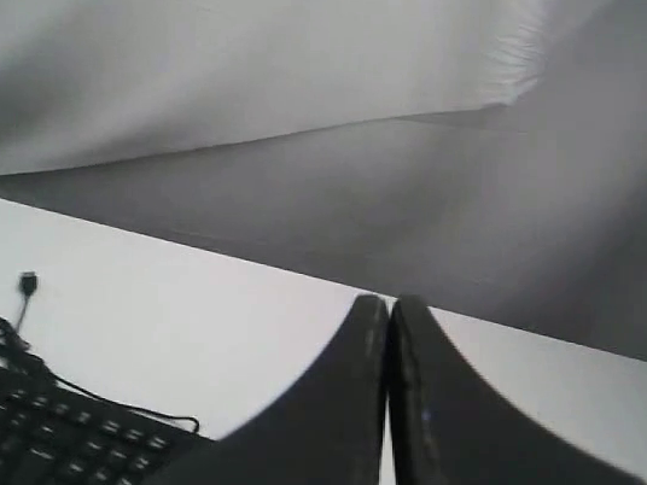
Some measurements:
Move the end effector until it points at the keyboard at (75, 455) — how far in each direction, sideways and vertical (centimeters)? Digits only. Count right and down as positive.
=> -21.4, 24.0
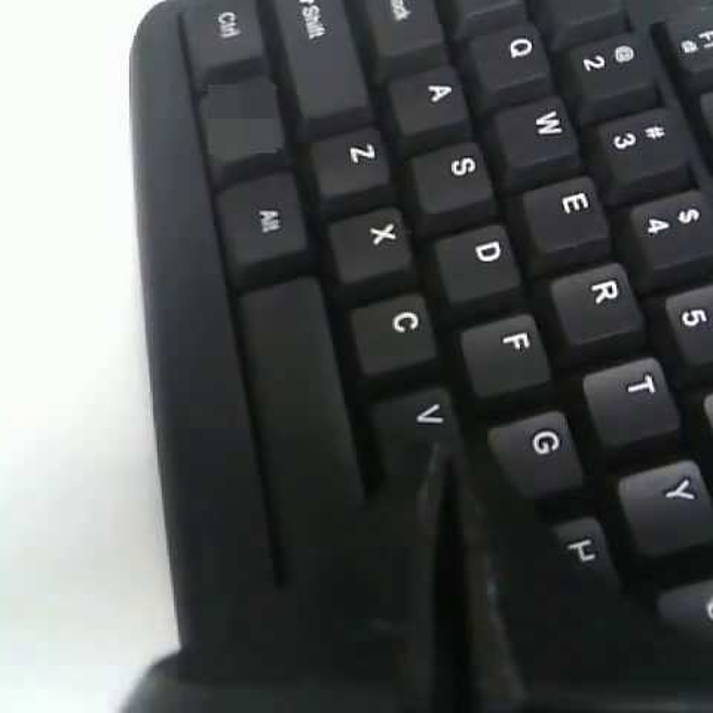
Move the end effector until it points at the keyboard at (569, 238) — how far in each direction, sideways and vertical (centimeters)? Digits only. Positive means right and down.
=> 2.3, -4.1
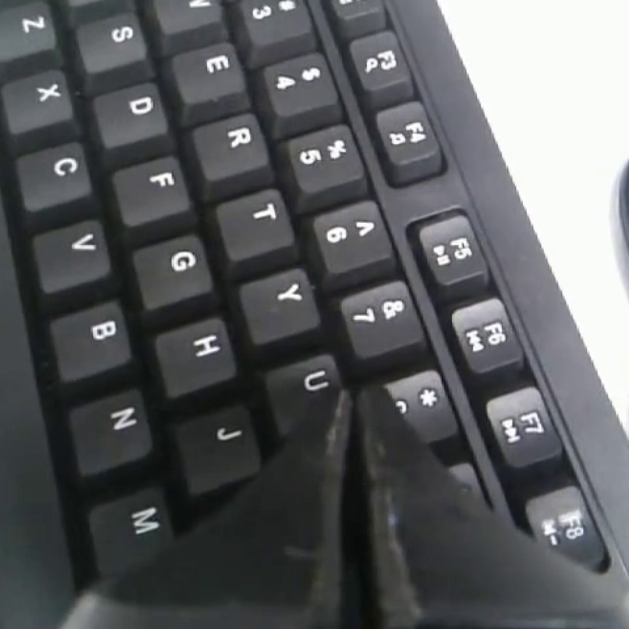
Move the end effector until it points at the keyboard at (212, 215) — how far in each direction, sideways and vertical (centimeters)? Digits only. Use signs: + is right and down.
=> -2.9, -4.1
